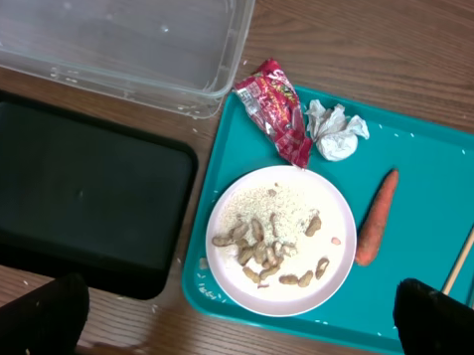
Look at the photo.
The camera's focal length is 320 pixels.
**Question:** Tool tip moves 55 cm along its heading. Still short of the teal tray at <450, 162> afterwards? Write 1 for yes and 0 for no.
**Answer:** 0

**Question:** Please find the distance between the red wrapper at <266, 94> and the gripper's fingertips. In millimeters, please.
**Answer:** 319

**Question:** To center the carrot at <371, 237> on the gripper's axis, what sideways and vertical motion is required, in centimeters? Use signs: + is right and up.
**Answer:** (15.9, -16.9)

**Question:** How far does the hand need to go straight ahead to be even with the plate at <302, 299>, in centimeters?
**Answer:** 22.7

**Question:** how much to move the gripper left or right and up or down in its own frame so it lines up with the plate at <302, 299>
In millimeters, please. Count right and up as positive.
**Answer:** (76, -247)

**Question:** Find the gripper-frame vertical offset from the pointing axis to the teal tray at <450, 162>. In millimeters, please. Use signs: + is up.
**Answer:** -100

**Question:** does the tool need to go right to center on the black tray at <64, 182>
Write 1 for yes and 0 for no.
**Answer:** 0

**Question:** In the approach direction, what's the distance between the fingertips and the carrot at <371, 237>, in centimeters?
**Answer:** 25.4

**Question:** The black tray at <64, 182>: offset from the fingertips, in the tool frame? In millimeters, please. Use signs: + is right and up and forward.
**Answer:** (-220, -107, 280)

